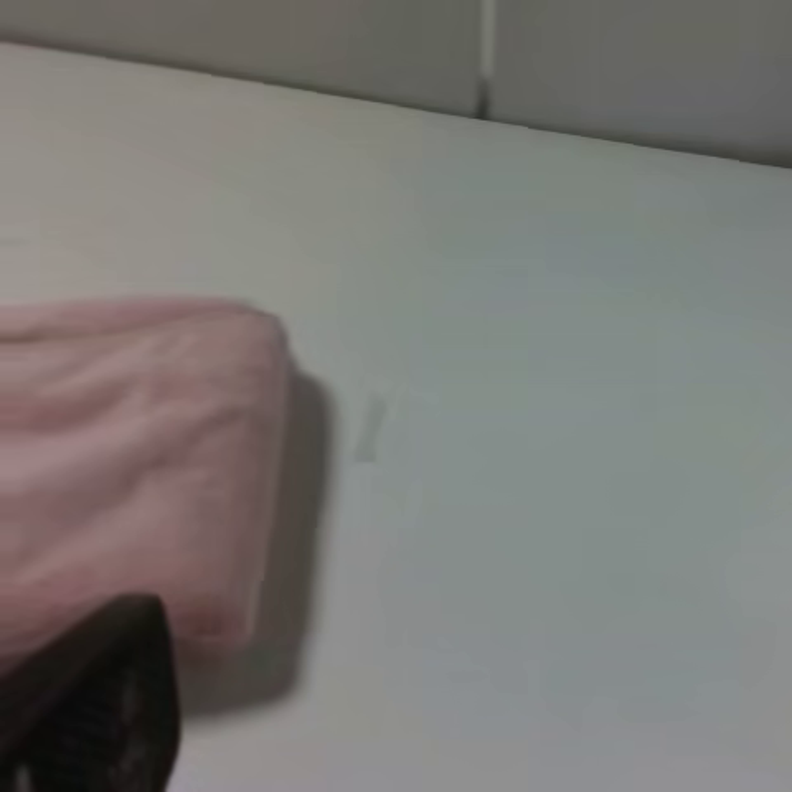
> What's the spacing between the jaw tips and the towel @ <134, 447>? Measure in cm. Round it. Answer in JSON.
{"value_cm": 29}
